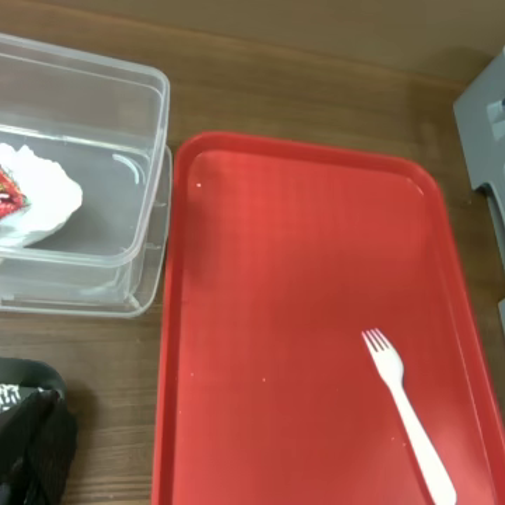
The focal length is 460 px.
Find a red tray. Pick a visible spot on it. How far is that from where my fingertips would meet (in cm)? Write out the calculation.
Where the fingertips would meet: at (286, 414), depth ≈ 9.5 cm
Red tray: at (312, 257), depth ≈ 44.9 cm
Ahead = object depth - fingertip depth = 44.9 - 9.5 = 35.4 cm
Right of the fingertips ≈ 2.2 cm
Down from the fingertips ≈ -3.0 cm
Total distance = sqrt(ahead^2 + right^2 + down^2) = sqrt(35.4^2 + 2.2^2 + (-3.0)^2) = 35.6 cm
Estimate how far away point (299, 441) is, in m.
0.362
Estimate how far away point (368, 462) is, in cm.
36.8
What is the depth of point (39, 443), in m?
0.083
